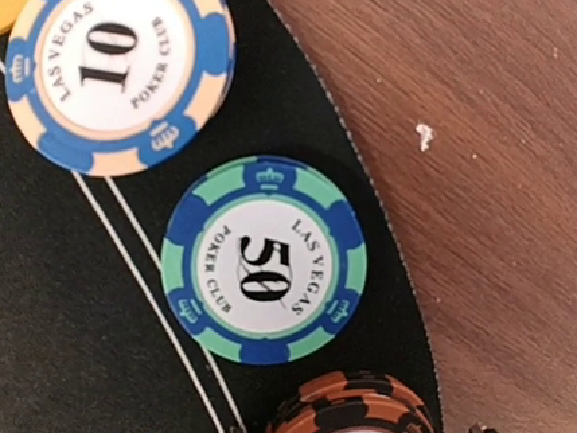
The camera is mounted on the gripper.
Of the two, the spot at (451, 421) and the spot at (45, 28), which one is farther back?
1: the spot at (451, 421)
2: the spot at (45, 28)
1
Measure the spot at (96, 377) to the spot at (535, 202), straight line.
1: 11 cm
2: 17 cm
1
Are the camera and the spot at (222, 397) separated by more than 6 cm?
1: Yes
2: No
1
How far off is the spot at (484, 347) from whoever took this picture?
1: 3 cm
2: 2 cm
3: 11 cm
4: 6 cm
3
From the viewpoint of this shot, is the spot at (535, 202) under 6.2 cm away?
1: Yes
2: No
2
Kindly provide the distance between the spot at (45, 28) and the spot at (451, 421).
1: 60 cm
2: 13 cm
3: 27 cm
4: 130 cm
2
